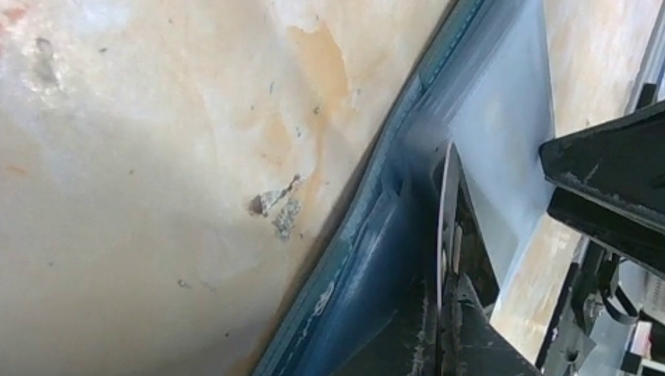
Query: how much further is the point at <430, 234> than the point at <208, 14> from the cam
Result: ~5.8cm
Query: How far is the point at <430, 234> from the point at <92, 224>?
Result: ~8.5cm
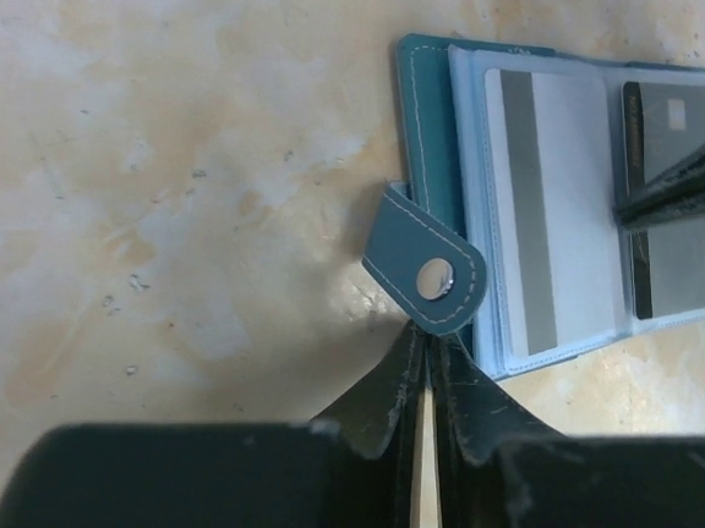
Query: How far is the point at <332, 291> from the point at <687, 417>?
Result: ~17.1cm
